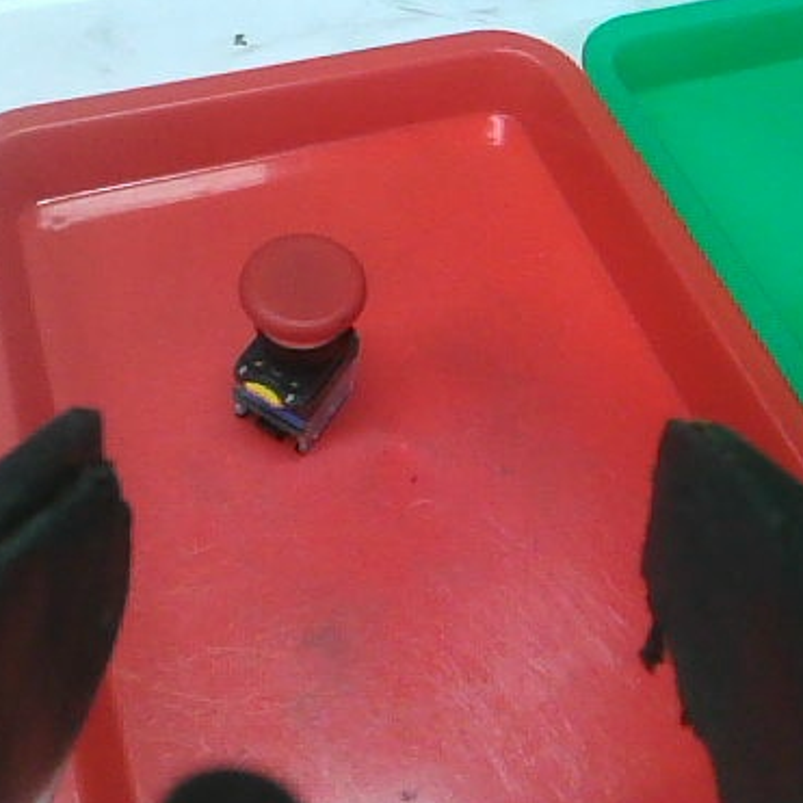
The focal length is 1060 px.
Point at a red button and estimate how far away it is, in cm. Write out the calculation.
Pixel: (301, 284)
Endpoints: (241, 291), (364, 291)
Size in the image = 364 - 241 = 123 px
Physical size ≈ 3.6 cm
Depth = focal length * physical size / size in the image = 1060 * 3.6 / 123 = 31.0 cm
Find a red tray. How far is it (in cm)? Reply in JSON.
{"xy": [388, 620], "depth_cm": 33.0}
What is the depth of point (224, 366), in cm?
37.9
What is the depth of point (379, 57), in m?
0.448
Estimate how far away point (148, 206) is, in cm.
42.1
